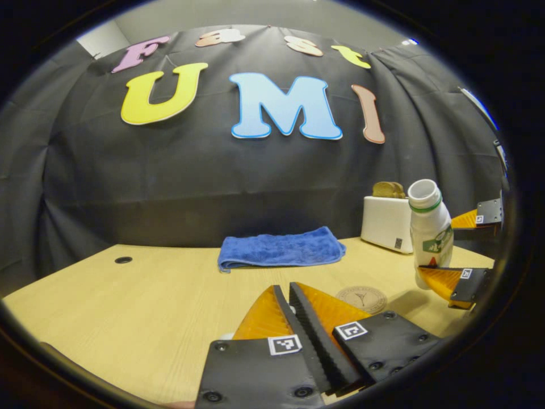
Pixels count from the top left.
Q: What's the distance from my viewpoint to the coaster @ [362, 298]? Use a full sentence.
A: The distance from the camera to the coaster @ [362, 298] comes out to 9.8 in.
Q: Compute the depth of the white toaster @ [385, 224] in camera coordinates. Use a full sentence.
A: In this image, the depth of the white toaster @ [385, 224] is roughly 18.8 in.
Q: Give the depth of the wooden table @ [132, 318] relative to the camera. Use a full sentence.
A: The camera sees the wooden table @ [132, 318] at a depth of 6.5 in.
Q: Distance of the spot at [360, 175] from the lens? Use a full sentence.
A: From where the picture was taken, the spot at [360, 175] is about 24.8 in away.
